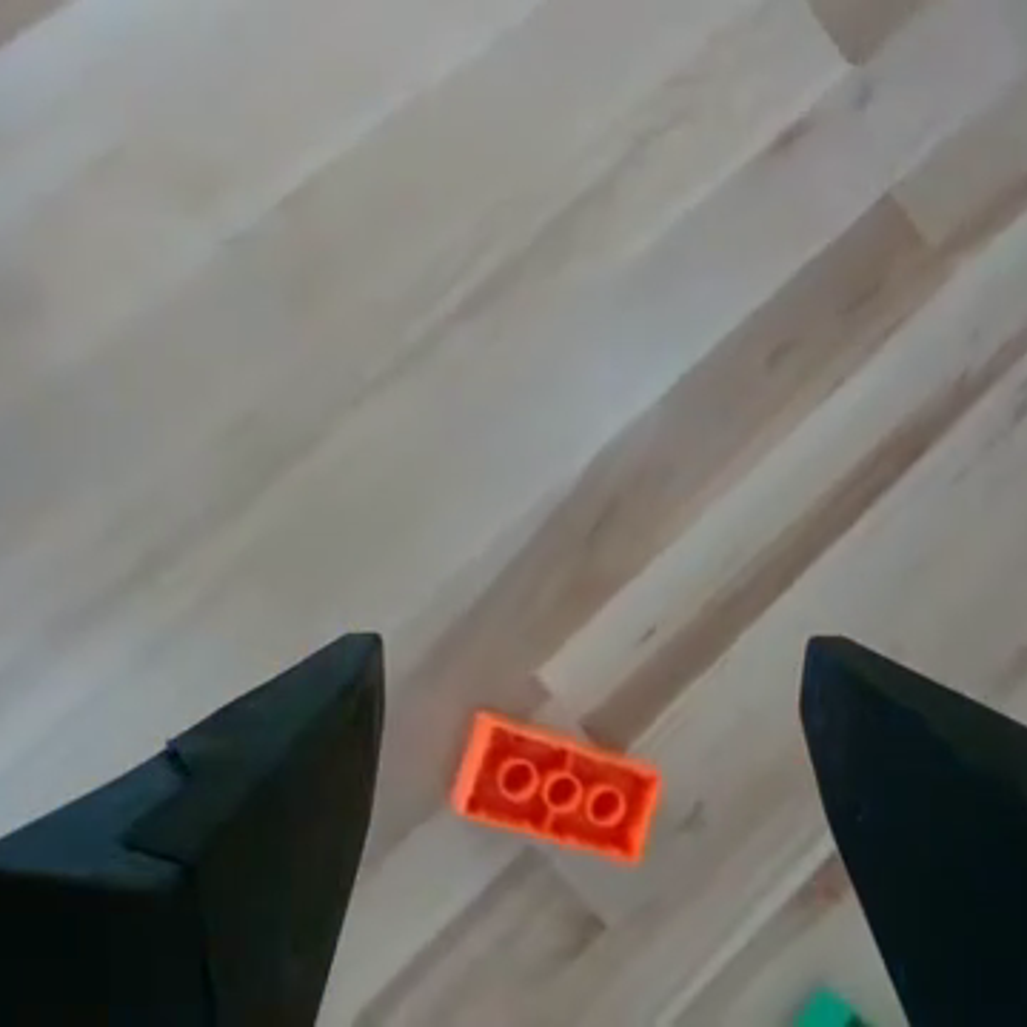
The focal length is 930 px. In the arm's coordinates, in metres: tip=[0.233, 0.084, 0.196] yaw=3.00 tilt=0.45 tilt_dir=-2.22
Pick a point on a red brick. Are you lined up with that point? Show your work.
Red brick: at (557, 791)
Going straight down, the gripper lands at: (413, 603)
Error right in the picture ≈ 0.047 m
Error up in the picture ≈ -0.064 m
Picture right, in the arm's axes = (cos(yaw), sin(yaw)) = (cos(3.00), sin(3.00)) = (-0.990, 0.141)
Picture up, in the arm's axes = (-sin(yaw), cos(yaw)) = (-0.141, -0.990)
Move = error right * picture right + error up * picture up = 0.047 * (-0.990, 0.141) + (-0.064) * (-0.141, -0.990) = (-0.038, 0.070) m
New position = tip + move = (0.233, 0.084) + (-0.038, 0.070) = (0.195, 0.154) m
Length of the move = sqrt((-0.038)^2 + 0.070^2) = 0.080 m
Lined up (within 0.02 m)? 0.080 >= 0.02, so no
